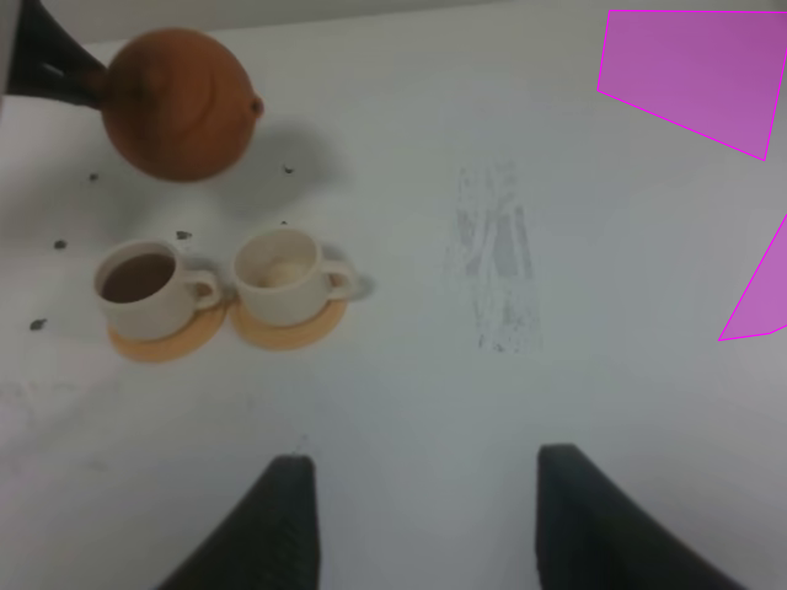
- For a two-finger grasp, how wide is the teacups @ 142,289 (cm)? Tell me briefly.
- Probably around 3.8 centimeters.
